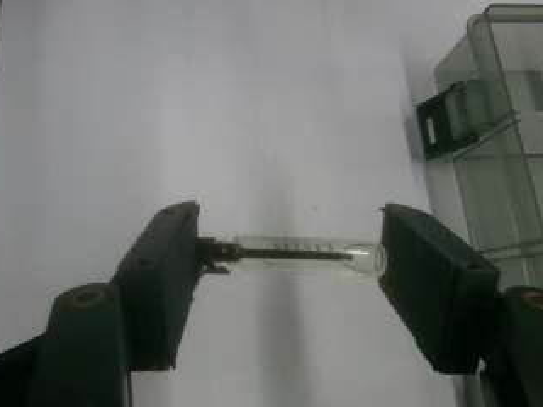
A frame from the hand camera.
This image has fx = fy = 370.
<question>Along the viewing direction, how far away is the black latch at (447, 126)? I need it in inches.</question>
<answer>6.3in</answer>
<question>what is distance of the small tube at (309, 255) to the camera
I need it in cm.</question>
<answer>8.4cm</answer>
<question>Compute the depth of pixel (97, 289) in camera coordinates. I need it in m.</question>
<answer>0.065m</answer>
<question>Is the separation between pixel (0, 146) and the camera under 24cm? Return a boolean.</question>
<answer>True</answer>
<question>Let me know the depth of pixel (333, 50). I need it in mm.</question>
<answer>186mm</answer>
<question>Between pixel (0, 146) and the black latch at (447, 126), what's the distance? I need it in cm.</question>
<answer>19.2cm</answer>
